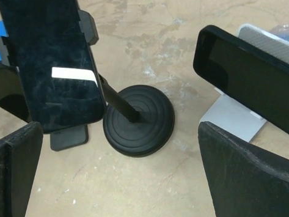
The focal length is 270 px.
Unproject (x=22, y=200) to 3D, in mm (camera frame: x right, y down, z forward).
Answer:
(-55, 42, 116)

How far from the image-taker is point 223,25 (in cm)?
42.2

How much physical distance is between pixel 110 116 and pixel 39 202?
0.18 metres

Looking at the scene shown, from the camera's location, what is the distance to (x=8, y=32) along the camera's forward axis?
0.23 meters

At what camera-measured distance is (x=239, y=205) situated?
103mm

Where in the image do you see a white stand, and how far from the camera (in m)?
[229,117], 0.366 m

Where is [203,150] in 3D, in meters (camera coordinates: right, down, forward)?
(0.031, 0.022, 0.146)

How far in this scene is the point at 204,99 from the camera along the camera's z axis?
0.39 m

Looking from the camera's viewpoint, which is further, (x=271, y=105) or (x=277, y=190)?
(x=271, y=105)

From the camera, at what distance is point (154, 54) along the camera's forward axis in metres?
0.44

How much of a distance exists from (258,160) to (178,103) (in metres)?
0.31

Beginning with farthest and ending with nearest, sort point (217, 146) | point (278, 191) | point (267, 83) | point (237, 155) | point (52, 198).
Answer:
1. point (52, 198)
2. point (267, 83)
3. point (217, 146)
4. point (237, 155)
5. point (278, 191)

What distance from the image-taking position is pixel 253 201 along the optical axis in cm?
9.3

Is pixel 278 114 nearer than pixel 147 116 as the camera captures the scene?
Yes

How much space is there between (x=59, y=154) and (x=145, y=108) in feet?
0.55

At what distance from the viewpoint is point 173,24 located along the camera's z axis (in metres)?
0.45

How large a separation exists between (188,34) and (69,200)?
1.060 feet

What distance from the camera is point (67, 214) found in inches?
15.69
